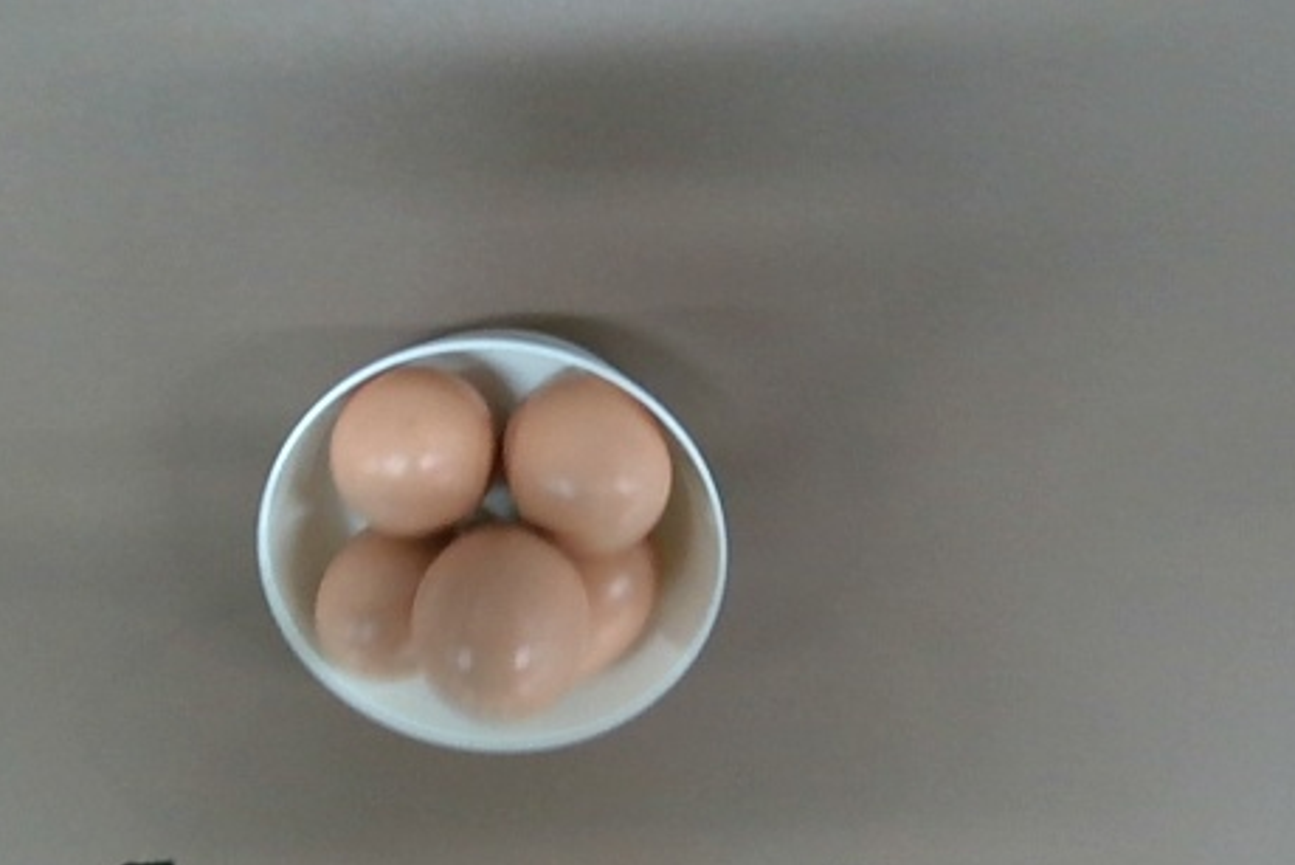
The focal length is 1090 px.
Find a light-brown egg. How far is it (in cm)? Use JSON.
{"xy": [589, 471], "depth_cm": 26.3}
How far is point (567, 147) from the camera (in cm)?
27.9
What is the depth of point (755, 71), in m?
0.271
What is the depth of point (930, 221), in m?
0.288
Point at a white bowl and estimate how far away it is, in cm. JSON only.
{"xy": [302, 528], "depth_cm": 29.1}
